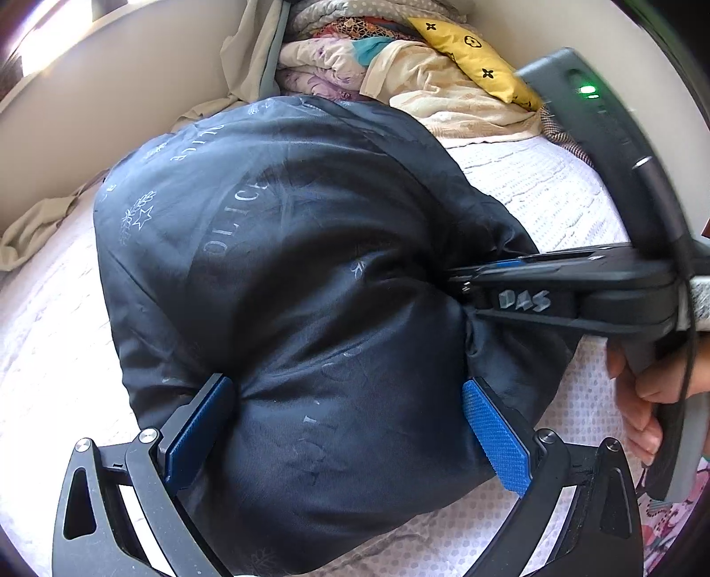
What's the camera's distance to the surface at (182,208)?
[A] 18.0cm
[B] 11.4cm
[B] 11.4cm
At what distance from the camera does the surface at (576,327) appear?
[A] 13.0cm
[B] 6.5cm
[B] 6.5cm
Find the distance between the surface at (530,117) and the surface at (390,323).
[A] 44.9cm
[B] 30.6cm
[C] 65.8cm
[C] 65.8cm
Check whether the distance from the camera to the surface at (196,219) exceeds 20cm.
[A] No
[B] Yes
[A] No
